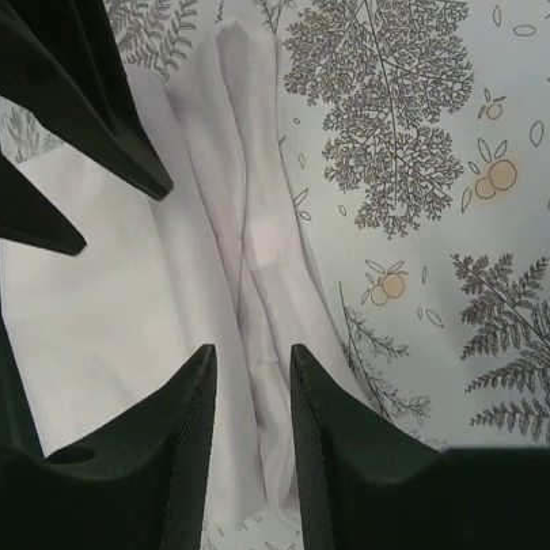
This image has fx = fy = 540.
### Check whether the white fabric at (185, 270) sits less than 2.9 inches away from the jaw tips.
Nope

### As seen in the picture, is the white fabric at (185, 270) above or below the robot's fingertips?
Above

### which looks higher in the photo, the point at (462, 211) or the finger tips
The point at (462, 211)

